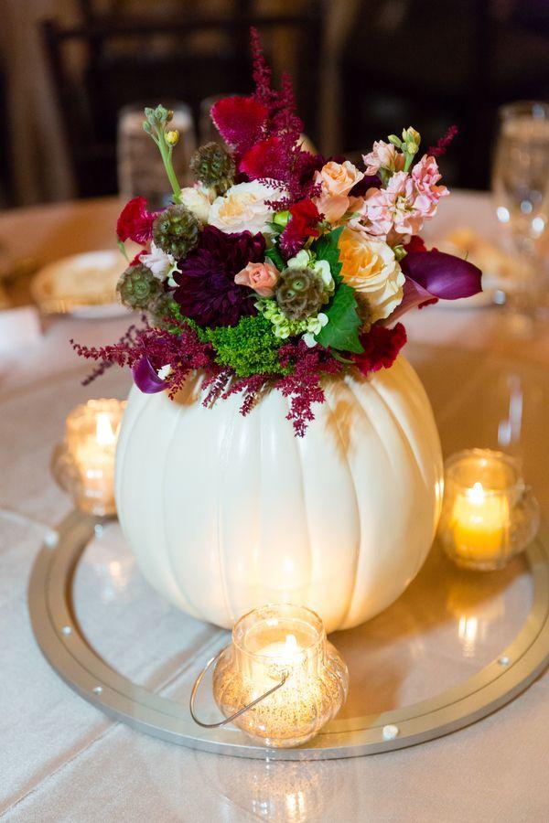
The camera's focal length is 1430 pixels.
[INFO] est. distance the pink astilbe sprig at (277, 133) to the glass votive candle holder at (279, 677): 365mm
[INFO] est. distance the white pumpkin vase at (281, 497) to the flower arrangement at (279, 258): 165mm
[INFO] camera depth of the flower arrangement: 962mm
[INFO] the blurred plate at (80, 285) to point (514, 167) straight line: 516mm
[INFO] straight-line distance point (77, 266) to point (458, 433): 588mm
